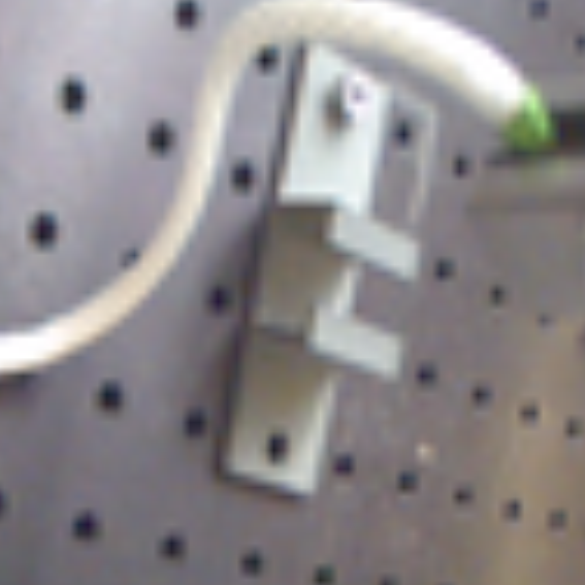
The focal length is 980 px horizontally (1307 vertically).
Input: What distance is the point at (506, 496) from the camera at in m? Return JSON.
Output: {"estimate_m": 0.316}
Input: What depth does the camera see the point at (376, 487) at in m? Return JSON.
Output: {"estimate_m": 0.283}
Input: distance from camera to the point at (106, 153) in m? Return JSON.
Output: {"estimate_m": 0.229}
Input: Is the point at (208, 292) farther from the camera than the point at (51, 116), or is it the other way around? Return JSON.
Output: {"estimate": "point at (208, 292)"}
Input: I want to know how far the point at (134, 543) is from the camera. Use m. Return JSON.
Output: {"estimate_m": 0.239}
